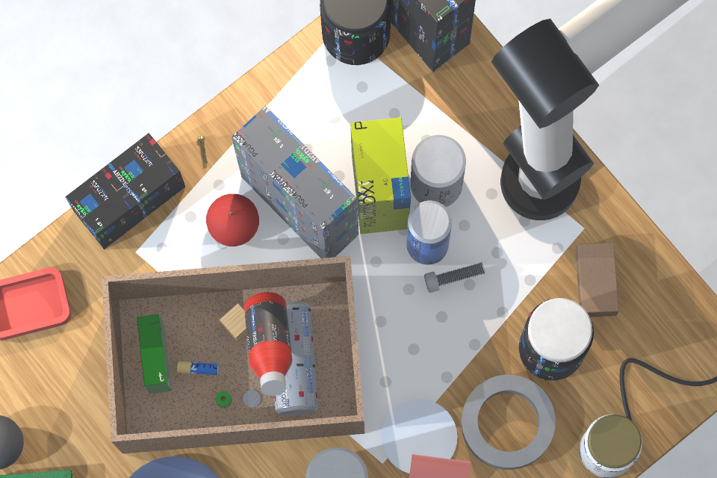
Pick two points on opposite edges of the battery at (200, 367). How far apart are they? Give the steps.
Physical size ≈ 5.1 cm
Edge pixels: (176, 366), (217, 369)
Apparent size = √((217 - 176)² + (369 - 366)²) = 41 px
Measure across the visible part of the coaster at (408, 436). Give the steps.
Physical size ≈ 9.2 cm
Edge pixels: (383, 445), (453, 421)
Apparent size = √((453 - 383)² + (445 - 421)²) = 74 px
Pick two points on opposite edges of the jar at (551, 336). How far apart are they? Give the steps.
Physical size ≈ 8.0 cm
Edge pixels: (525, 323), (585, 354)
Apparent size = √((585 - 525)² + (354 - 323)²) = 68 px
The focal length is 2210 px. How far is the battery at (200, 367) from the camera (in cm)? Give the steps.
Distance = focal length × physical size / apparent size = 2210 × 5.1 / 41 = 274.9 cm
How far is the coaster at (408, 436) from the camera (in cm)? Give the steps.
Distance = focal length × physical size / apparent size = 2210 × 9.2 / 74 = 274.8 cm
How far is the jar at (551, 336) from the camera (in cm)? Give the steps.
Distance = focal length × physical size / apparent size = 2210 × 8.0 / 68 = 260.0 cm
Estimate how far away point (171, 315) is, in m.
2.768
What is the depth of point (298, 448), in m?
2.735
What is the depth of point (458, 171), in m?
2.682
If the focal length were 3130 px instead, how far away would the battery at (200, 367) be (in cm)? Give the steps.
Distance = focal length × physical size / apparent size = 3130 × 5.1 / 41 = 389.3 cm
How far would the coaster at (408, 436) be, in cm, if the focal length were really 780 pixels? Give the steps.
Distance = focal length × physical size / apparent size = 780 × 9.2 / 74 = 97.0 cm
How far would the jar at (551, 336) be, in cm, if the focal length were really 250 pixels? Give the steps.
Distance = focal length × physical size / apparent size = 250 × 8.0 / 68 = 29.4 cm
